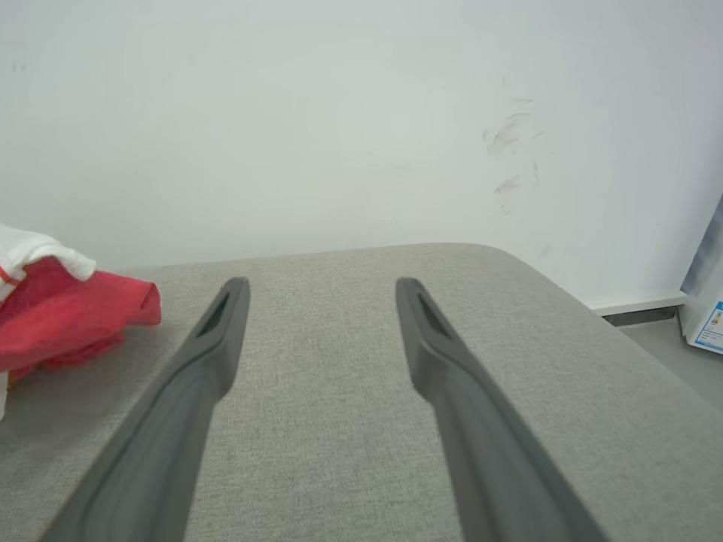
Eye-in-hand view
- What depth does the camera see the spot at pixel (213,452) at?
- 220 millimetres
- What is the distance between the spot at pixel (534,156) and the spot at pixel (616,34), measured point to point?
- 215 millimetres
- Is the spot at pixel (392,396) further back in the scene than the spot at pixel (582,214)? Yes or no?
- no
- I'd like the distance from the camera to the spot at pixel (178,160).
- 542 millimetres
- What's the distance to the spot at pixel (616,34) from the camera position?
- 610 millimetres
